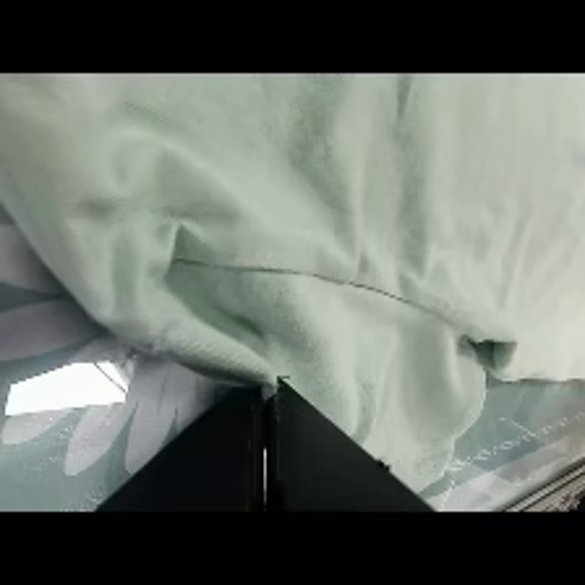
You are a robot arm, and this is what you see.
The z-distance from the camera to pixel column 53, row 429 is 15.3 centimeters.
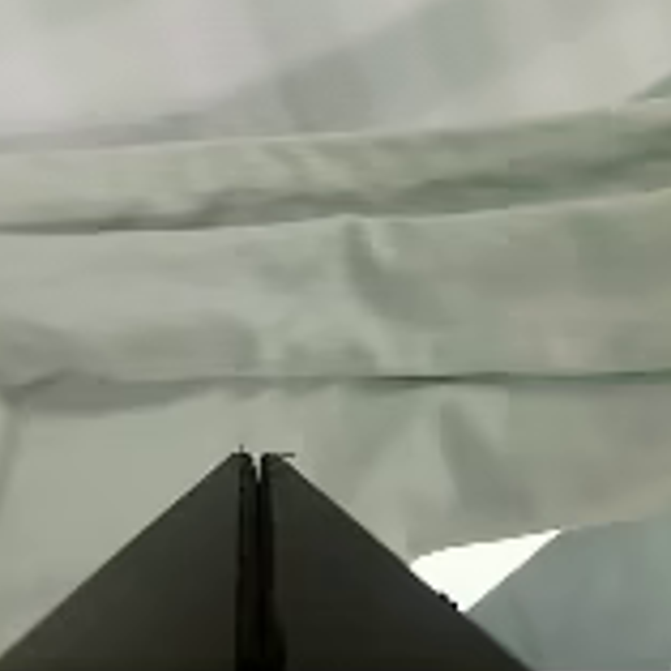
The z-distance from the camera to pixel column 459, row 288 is 41.1 centimeters.
